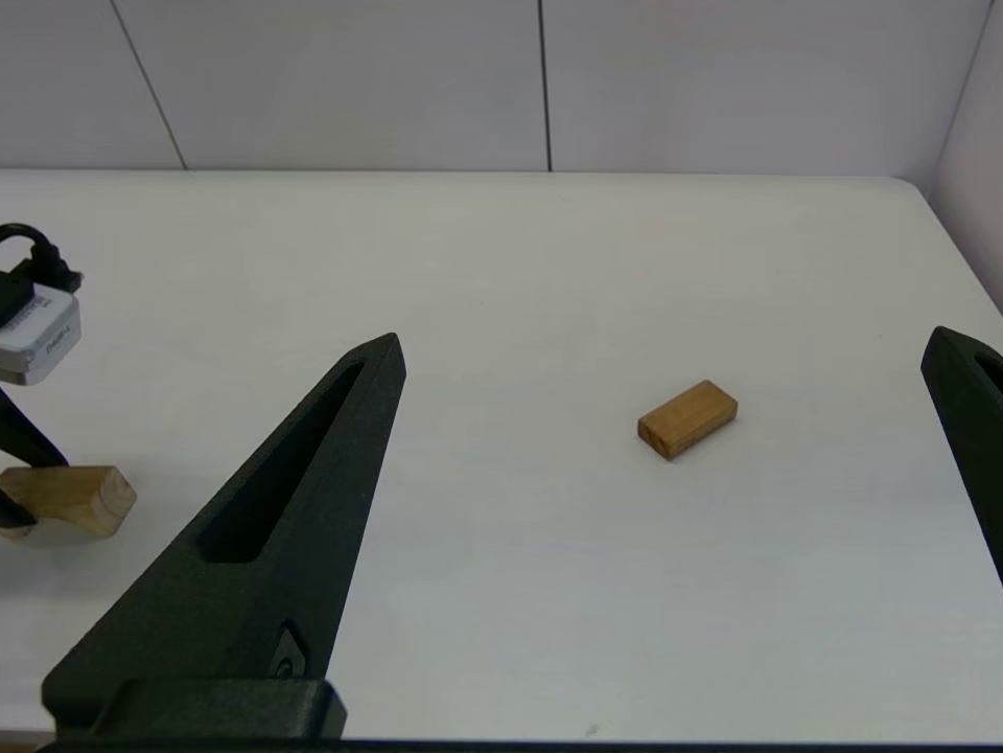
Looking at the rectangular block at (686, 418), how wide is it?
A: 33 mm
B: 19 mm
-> A
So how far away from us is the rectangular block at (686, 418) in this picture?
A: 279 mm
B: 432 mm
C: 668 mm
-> B
